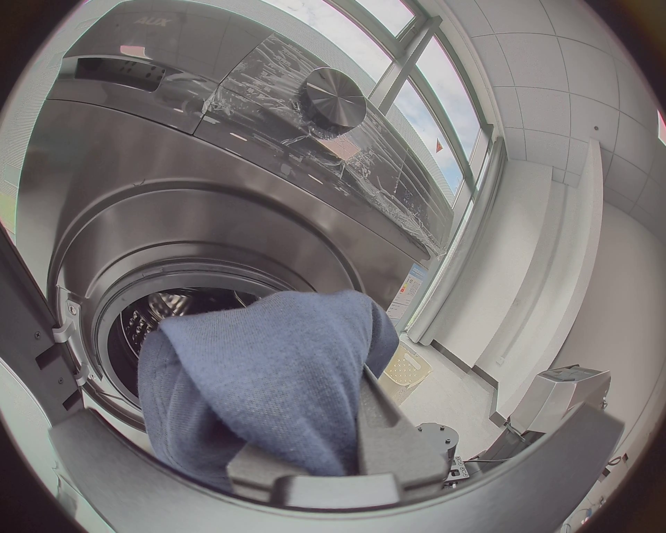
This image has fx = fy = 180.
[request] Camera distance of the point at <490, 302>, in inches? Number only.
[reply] 64
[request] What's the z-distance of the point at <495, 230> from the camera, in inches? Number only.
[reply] 65
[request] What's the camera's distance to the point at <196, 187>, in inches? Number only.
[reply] 4
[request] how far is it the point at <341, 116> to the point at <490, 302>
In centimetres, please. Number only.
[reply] 241
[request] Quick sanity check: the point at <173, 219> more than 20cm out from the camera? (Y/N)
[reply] N.
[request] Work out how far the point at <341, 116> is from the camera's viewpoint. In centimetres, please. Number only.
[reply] 12
